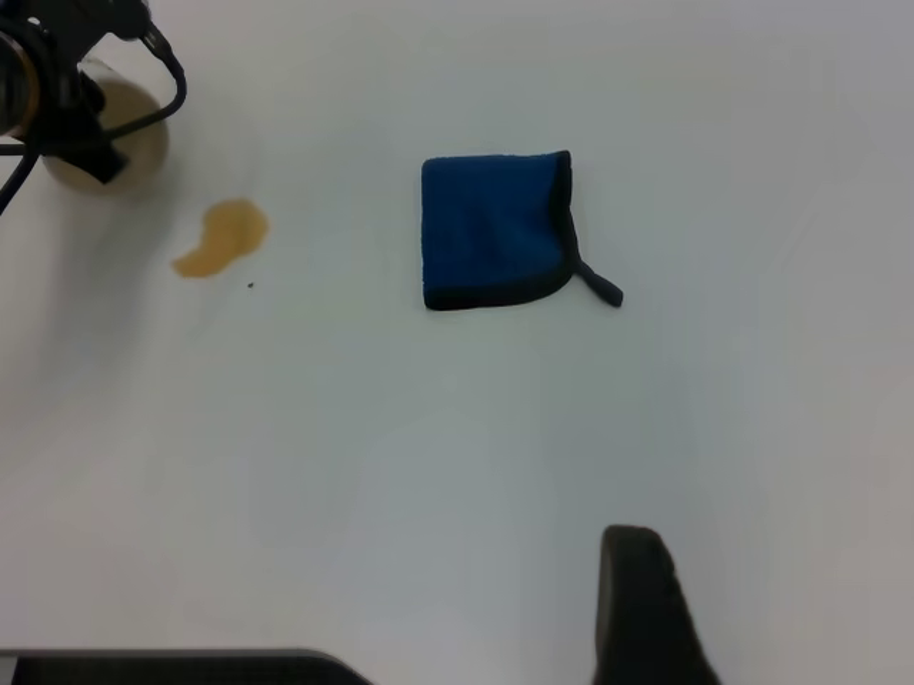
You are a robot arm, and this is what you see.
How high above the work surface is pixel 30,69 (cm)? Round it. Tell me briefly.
Relative to the work surface, the height of pixel 30,69 is 15 cm.

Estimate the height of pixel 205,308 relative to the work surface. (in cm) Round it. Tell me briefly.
Measured up from the work surface, pixel 205,308 is at 0 cm.

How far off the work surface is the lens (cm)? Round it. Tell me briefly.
The lens's height over the work surface is 48 cm.

